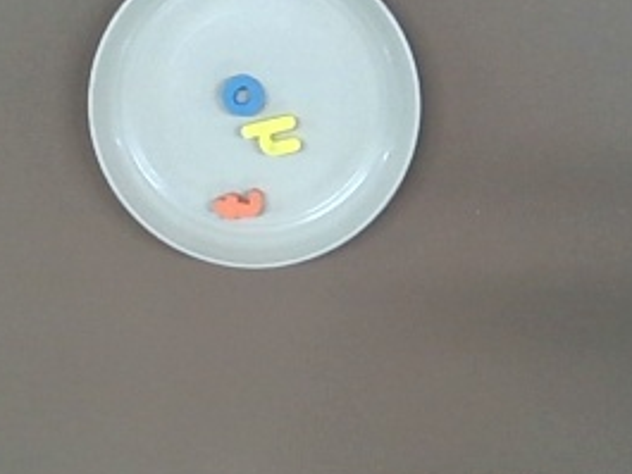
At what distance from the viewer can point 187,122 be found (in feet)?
1.875

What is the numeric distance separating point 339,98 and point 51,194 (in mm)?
195

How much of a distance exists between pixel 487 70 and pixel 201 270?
0.223 meters

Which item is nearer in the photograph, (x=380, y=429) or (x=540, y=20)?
(x=540, y=20)

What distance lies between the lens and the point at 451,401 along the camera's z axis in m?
0.638

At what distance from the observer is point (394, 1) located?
21.85 inches

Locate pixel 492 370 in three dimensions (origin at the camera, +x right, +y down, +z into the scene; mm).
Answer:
(118, 89, 632)

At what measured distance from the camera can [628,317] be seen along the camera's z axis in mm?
623

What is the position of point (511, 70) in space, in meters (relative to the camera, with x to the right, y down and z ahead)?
(0.120, -0.104, 0.570)

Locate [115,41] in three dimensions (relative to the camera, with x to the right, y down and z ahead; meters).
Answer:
(-0.120, -0.117, 0.539)

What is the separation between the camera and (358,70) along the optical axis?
562mm

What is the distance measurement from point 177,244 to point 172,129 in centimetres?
7.2

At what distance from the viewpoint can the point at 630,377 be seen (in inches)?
25.04

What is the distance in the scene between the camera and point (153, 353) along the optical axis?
2.046 ft

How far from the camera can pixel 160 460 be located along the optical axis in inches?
25.51

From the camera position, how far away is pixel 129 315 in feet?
2.016

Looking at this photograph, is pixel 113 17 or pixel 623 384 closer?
pixel 113 17

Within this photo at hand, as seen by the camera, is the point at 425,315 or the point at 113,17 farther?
the point at 425,315

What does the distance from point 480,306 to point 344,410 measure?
11.7 cm

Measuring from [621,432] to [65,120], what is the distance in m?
0.426

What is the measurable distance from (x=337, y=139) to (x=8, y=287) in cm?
23.8
